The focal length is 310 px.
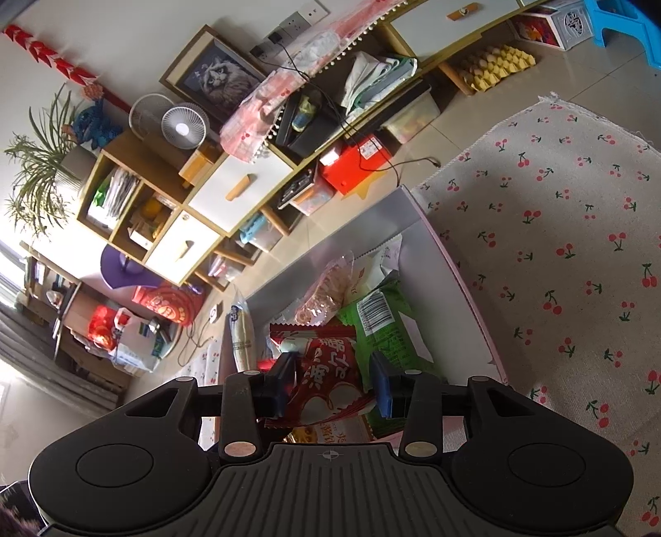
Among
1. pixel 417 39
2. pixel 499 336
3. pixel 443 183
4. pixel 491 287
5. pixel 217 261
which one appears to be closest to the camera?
pixel 499 336

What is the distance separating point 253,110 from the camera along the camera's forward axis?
2.672ft

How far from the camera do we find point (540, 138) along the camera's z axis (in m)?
0.208

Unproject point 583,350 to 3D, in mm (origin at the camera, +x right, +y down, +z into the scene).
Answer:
(145, 38, 131)

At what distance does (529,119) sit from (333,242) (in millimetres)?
238

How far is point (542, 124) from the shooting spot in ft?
0.692

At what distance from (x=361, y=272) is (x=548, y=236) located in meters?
0.160

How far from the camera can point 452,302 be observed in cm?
21.4

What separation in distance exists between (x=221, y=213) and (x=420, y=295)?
956mm

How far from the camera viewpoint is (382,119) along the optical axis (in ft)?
2.782

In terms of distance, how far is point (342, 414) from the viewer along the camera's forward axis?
11.3cm

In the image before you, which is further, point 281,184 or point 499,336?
point 281,184

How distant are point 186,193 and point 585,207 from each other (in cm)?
114.5

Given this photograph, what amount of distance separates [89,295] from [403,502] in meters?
2.183

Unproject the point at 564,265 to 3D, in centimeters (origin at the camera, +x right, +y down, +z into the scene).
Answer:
(15.4, -1.2, 16.1)

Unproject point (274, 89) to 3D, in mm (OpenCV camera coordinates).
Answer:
(-171, -582, 779)

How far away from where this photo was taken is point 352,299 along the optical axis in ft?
0.743

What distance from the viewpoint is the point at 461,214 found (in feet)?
0.805

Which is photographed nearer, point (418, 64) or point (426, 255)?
point (426, 255)

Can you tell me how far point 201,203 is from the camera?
98.7cm

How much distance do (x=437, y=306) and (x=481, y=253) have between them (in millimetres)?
54

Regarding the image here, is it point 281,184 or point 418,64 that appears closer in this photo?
point 418,64

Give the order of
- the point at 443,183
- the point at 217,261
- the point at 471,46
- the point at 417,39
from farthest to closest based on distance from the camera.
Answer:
the point at 217,261
the point at 471,46
the point at 417,39
the point at 443,183
